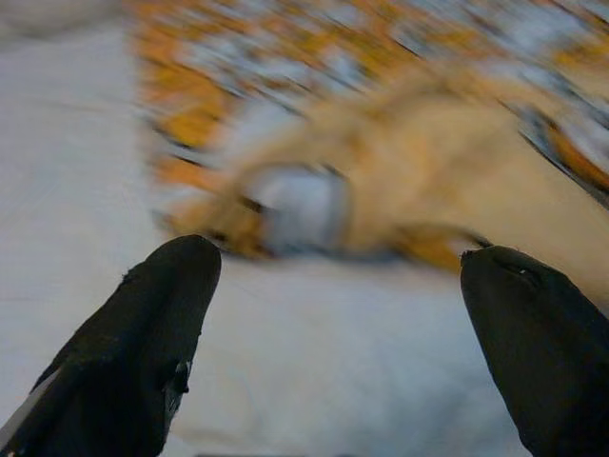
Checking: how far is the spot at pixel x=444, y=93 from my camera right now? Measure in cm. 42.2
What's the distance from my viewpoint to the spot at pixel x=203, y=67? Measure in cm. 67.8
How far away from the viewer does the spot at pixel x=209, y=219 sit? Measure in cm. 32.2
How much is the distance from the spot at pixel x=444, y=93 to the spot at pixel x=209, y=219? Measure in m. 0.287
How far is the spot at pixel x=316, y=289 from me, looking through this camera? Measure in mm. 315
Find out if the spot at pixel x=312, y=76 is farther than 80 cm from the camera no
